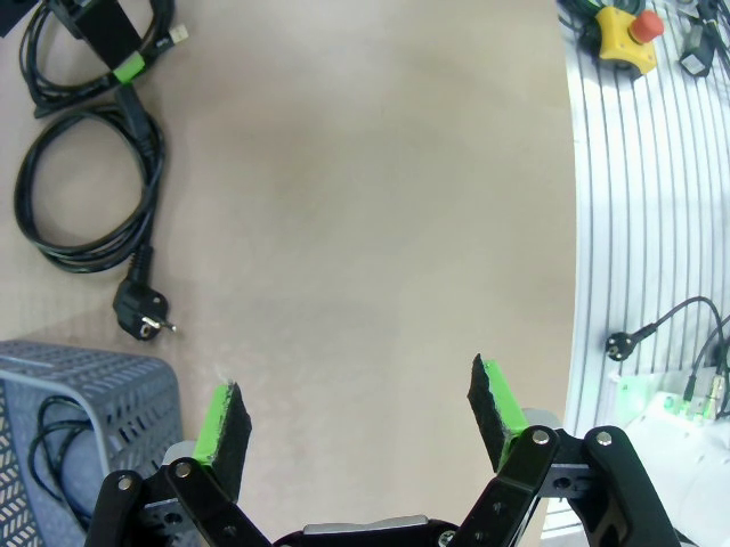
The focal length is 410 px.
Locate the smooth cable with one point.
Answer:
(153, 194)

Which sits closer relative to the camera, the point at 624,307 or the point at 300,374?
the point at 300,374

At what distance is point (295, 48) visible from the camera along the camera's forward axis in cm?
28.7

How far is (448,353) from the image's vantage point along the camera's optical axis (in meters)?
0.30

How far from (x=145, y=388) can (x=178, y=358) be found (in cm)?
5.6

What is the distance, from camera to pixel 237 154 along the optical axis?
28.7cm

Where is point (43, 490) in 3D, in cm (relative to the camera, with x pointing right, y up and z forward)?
(-30.4, -19.9, 26.6)

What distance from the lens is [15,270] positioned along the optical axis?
28.0cm

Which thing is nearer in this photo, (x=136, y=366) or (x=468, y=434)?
(x=136, y=366)

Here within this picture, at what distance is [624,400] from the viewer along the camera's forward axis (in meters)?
0.44

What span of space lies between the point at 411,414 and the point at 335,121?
0.735 ft

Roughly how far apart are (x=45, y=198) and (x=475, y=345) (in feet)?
1.25

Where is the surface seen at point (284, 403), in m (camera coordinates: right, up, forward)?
(-0.060, -0.092, 0.293)

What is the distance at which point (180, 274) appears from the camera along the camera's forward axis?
0.943ft

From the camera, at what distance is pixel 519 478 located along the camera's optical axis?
7.6 cm

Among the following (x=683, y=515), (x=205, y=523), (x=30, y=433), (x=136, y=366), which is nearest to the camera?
(x=205, y=523)

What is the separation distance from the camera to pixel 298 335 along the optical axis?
0.959 feet

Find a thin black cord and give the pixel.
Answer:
(45, 446)

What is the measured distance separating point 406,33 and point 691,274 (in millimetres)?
495
